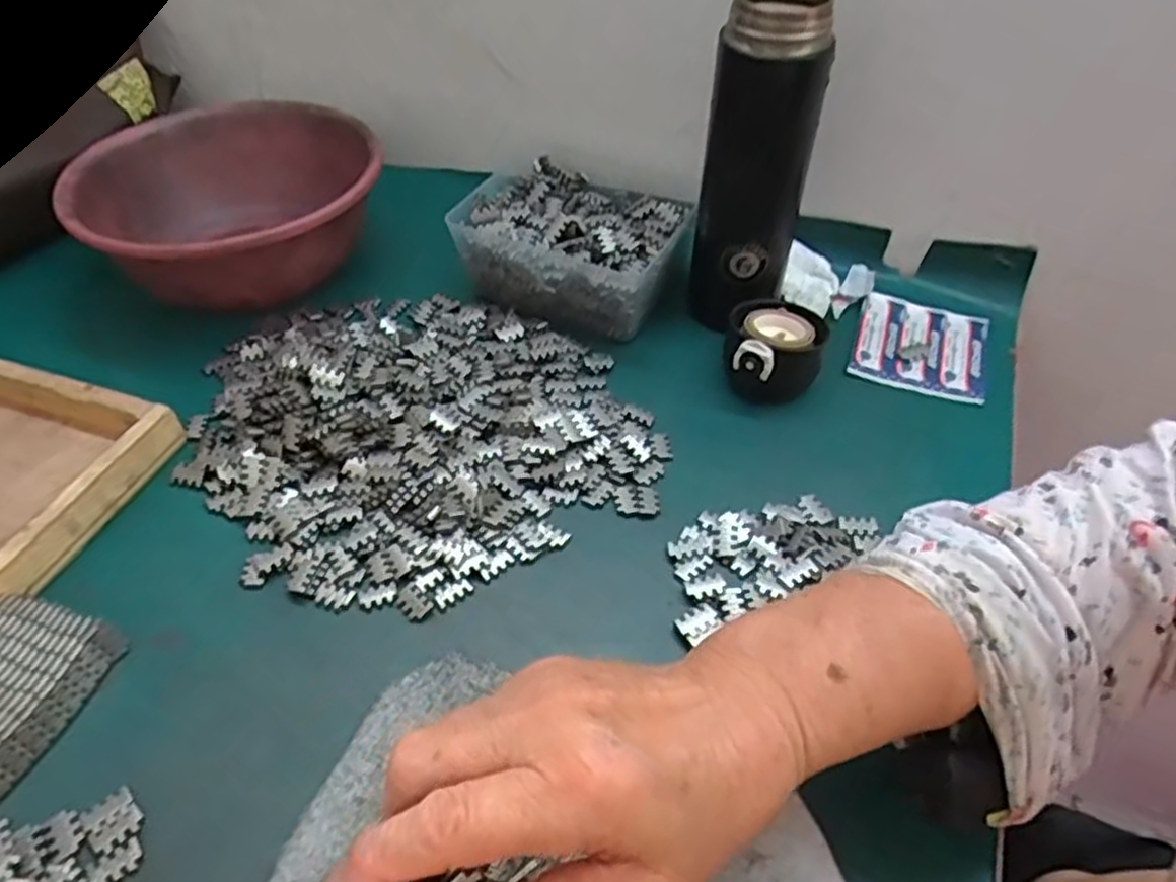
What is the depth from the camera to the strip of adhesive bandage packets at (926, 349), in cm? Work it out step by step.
Edge pixels: (857, 333), (983, 364)
Physical span parallel to the image plane ~ 8.9 cm
Span in the image = sqrt((983 - 857)**2 + (364 - 333)**2) = 130 px
Focal length ~ 790 px
Depth = focal length * physical span / span in the image = 790 * 8.9 / 130 = 54.1 cm
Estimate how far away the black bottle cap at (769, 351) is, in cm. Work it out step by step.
Edge pixels: (723, 349), (824, 349)
Physical span parallel to the image plane ~ 6.5 cm
Span in the image = 824 - 723 = 101 px
Depth = focal length * physical span / span in the image = 790 * 6.5 / 101 = 50.8 cm
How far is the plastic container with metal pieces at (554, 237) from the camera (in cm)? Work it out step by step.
Edge pixels: (448, 212), (664, 280)
Physical span parallel to the image plane ~ 16.6 cm
Span in the image = sqrt((664 - 448)**2 + (280 - 212)**2) = 226 px
Depth = focal length * physical span / span in the image = 790 * 16.6 / 226 = 58.0 cm
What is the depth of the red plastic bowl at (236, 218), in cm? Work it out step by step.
Edge pixels: (52, 204), (366, 204)
Physical span parallel to the image plane ~ 23.1 cm
Span in the image = 366 - 52 = 314 px
Depth = focal length * physical span / span in the image = 790 * 23.1 / 314 = 58.1 cm
